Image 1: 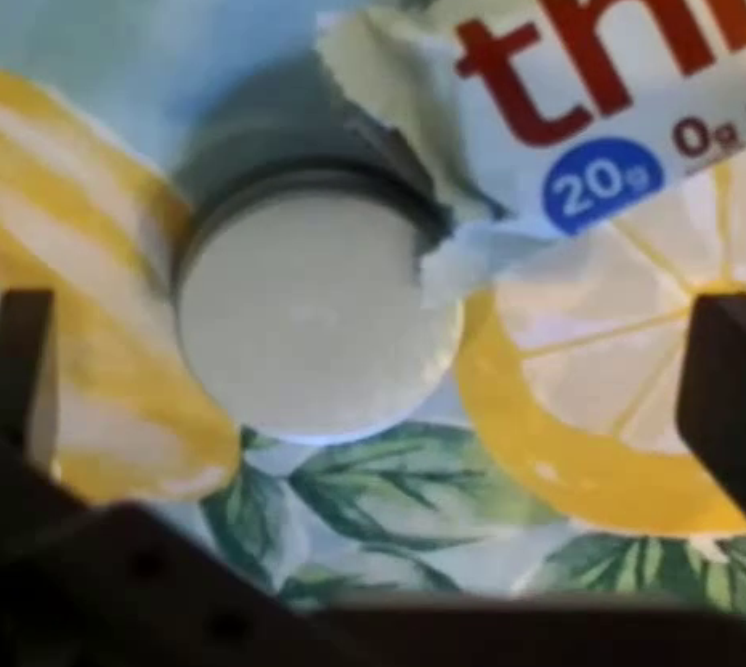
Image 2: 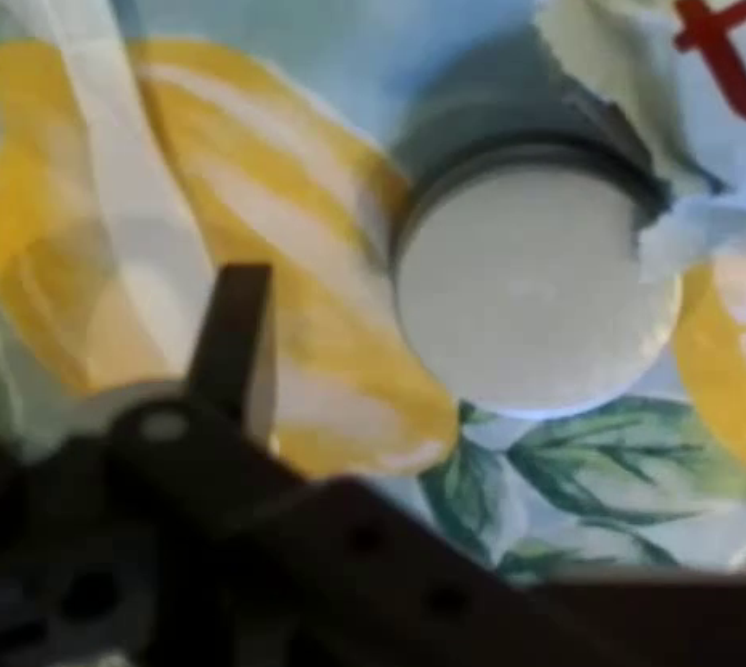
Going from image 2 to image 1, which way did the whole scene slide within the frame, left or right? left
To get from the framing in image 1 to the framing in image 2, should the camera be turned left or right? left
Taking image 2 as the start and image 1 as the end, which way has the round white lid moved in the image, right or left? left
